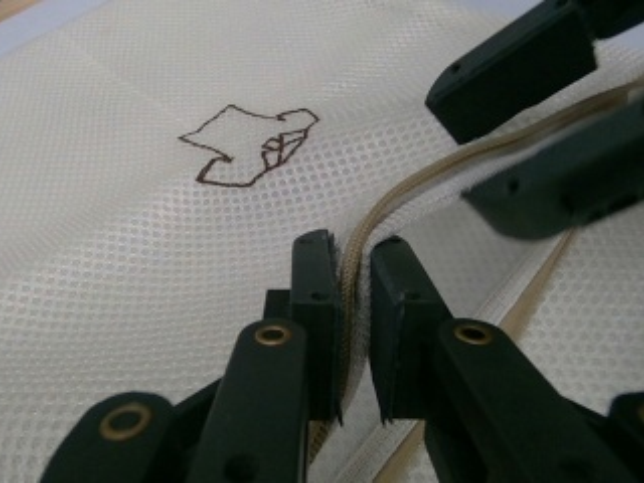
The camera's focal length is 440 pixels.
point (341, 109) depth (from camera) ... 20 cm
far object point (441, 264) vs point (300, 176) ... Point (300, 176)
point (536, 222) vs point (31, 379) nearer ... Point (536, 222)
